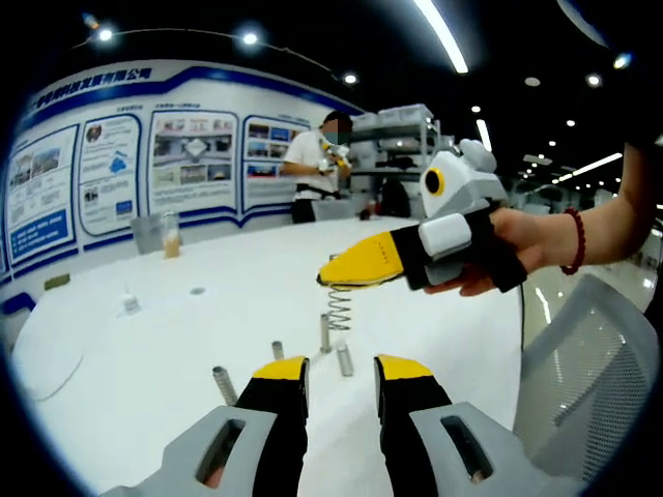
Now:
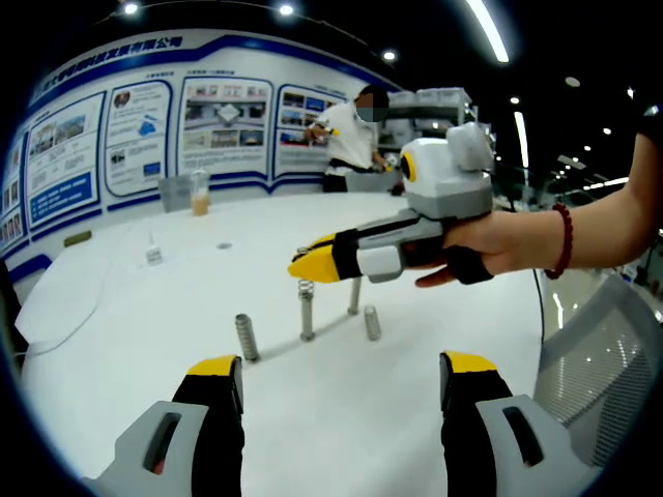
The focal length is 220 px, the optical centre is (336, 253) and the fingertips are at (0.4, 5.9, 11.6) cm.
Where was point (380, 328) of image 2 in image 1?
[353, 364]
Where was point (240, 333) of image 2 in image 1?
[219, 384]
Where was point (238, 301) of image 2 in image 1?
[215, 351]
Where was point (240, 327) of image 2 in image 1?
[218, 379]
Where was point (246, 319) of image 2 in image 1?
[222, 371]
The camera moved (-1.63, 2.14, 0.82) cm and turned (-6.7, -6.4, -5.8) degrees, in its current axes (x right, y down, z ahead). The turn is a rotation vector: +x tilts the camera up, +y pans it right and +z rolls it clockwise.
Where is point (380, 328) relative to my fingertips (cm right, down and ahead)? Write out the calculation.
In image 1: (353, 364)
Lens distortion: too large to triangulate
Estimated depth ≈ 26.1 cm
Right of the camera ≈ 5.5 cm
Down from the camera ≈ 9.4 cm
From the fingertips = (right, down, depth) − fingertips = (5.5, 9.4, 26.1) − (0.4, 5.9, 11.6) = (5.1, 3.5, 14.5) cm
Would the fingertips close on that exact spot? no
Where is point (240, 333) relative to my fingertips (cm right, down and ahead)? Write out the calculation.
In image 1: (219, 384)
Lens distortion: too large to triangulate
Estimated depth ≈ 17.7 cm
Right of the camera ≈ -8.7 cm
Down from the camera ≈ 7.3 cm
From the fingertips = (right, down, depth) − fingertips = (-8.7, 7.3, 17.7) − (0.4, 5.9, 11.6) = (-9.1, 1.4, 6.1) cm
Would the fingertips close on that exact spot? no
